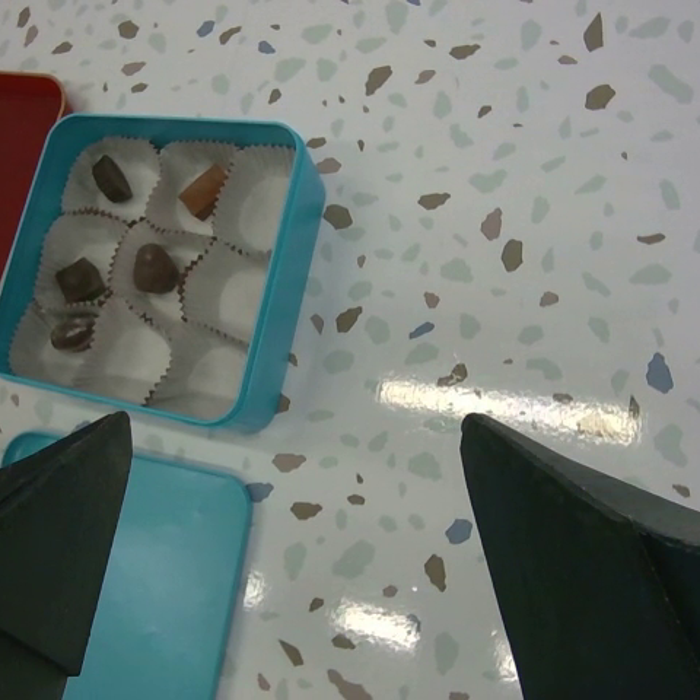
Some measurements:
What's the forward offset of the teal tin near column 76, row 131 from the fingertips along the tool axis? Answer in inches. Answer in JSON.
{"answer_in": 11.5}
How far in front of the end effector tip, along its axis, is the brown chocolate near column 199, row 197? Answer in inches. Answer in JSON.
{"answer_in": 9.9}
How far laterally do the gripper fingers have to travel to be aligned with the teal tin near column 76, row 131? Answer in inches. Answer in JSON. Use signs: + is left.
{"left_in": 6.1}
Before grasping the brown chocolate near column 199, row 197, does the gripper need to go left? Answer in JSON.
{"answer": true}
